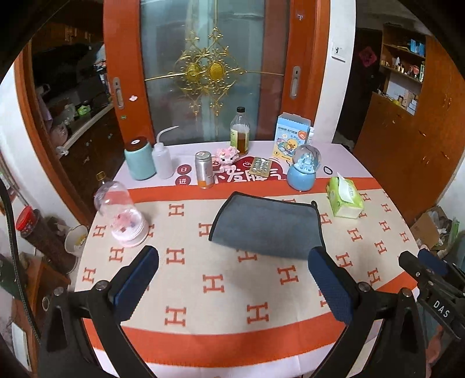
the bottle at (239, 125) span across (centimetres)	7.2
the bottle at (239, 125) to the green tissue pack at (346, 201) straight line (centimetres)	45.6
